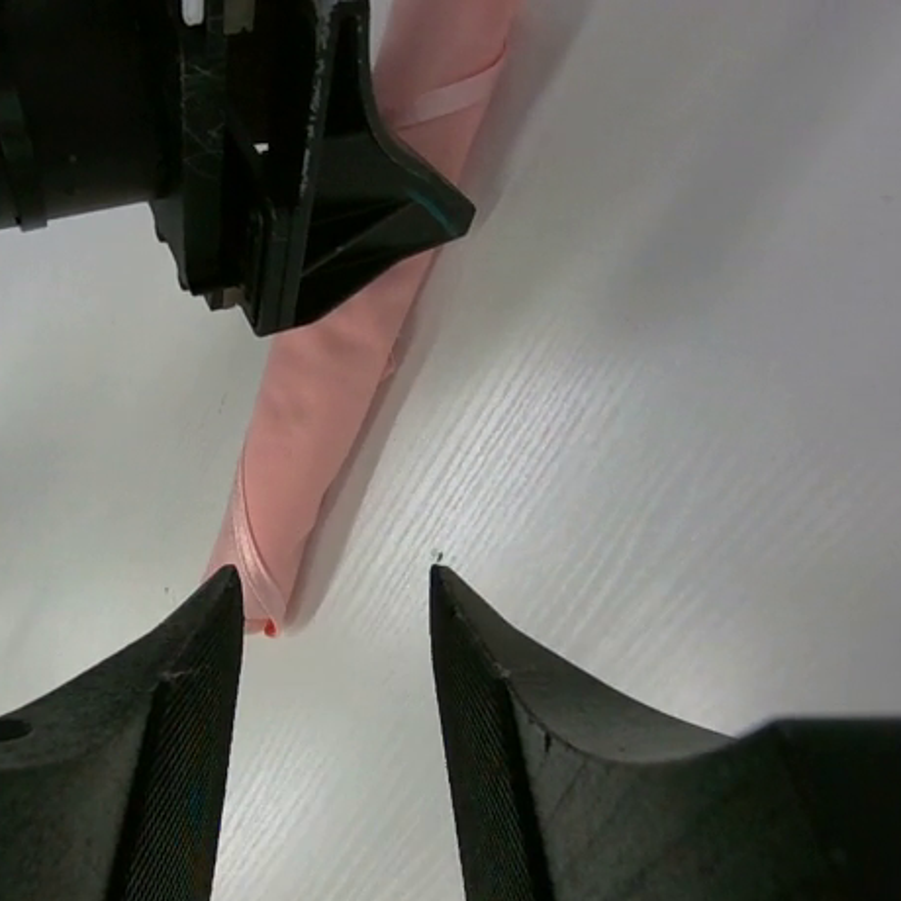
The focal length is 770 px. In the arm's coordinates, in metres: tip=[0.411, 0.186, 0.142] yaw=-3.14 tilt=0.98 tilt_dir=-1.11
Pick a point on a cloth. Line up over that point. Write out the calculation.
Cloth: at (445, 47)
Spot straight below the gripper: (551, 525)
Offset right in the image ≈ -0.025 m
Offset up in the image ≈ 0.155 m
Image right, in the arm's axes = (cos(yaw), sin(yaw)) = (cos(-3.14), sin(-3.14)) = (-1.000, -0.002)
Image up, in the arm's axes = (-sin(yaw), cos(yaw)) = (0.002, -1.000)
Move = offset right × image right + offset up × image up = -0.025 × (-1.000, -0.002) + 0.155 × (0.002, -1.000) = (0.025, -0.155) m
Goal = tip + move = (0.411, 0.186) + (0.025, -0.155) = (0.436, 0.031) m
Length of the move = √(0.025² + (-0.155)²) = 0.157 m
Lined up before the move (within 0.02 m)? 0.157 ≥ 0.02, so no
